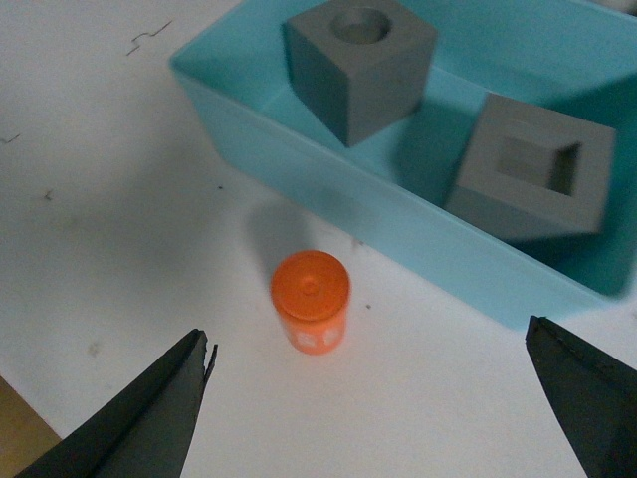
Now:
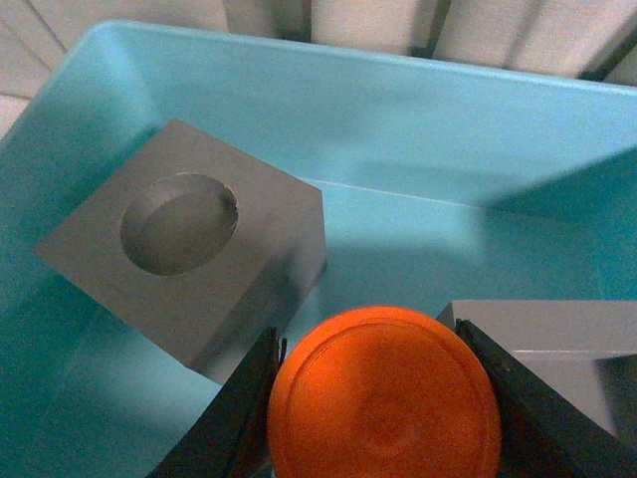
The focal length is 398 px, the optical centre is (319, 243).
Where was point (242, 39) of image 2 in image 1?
out of view
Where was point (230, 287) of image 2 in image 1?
[377, 55]
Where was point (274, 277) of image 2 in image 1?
[396, 69]
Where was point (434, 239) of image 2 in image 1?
hidden
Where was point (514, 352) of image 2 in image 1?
[508, 121]
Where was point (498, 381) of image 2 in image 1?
on the gripper
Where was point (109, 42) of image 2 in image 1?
out of view
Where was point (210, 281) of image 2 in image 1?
[368, 50]
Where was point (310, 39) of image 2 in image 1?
out of view
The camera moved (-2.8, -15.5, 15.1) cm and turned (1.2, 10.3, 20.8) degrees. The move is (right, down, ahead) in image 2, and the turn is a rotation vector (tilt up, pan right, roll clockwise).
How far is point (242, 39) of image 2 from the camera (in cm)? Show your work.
In image 1: out of view, so can't triangulate
Estimated depth: about 20.3 cm
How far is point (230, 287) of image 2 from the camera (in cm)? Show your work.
In image 1: (377, 55)
Lens distortion: small
Without the rotation = (377, 55) rotated by (-1.2, -10.3, -20.8) degrees = (238, 69)
Disparity in y = 69 - 287 = -218 px
Pixels from centre = 69 - 243 = -174 px
Depth = (focal length * move down - pixels from centre * move ahead) / disparity = (398 * (-15.5) - (-174) * 15.1) / (-218) = (-6169 - (-2627.4)) / (-218) = -3541.6 / (-218) = 16.2 cm
